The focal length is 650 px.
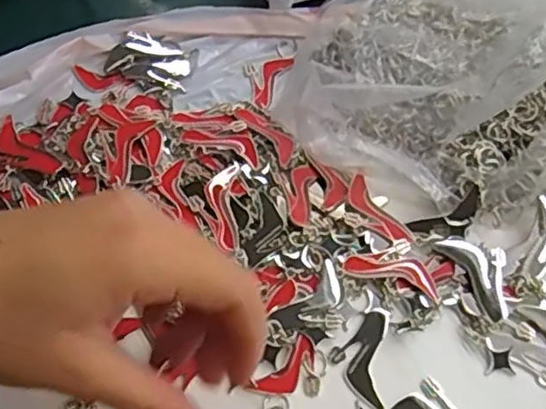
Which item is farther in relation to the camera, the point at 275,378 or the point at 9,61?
the point at 9,61

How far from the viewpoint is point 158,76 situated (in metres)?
0.380

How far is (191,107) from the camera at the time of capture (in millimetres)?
376

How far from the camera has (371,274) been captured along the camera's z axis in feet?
1.087

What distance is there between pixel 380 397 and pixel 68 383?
16.1cm

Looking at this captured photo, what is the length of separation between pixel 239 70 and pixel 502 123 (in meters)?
0.148

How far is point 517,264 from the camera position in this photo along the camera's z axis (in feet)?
1.139

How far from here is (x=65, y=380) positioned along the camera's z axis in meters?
0.203

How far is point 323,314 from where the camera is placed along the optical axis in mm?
321

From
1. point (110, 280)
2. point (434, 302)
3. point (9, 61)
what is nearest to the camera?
point (110, 280)

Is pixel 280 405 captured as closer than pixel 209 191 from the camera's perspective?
Yes

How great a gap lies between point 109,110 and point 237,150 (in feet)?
0.250

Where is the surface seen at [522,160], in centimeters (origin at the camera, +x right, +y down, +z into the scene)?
(12.7, -2.3, 35.3)

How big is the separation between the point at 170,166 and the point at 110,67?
0.252 feet

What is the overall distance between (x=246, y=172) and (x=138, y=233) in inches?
5.92

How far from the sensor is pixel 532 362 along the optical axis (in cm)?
32.8

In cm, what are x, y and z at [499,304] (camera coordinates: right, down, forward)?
(10.9, 4.9, 33.2)

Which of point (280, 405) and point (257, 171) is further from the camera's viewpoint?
point (257, 171)

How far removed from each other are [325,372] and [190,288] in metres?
0.123

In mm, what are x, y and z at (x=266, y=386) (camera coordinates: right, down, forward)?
(-4, 85, 306)

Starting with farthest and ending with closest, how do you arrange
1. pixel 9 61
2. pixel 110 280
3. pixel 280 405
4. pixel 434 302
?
1. pixel 9 61
2. pixel 434 302
3. pixel 280 405
4. pixel 110 280

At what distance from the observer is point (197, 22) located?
400mm

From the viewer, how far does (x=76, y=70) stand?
14.88 inches
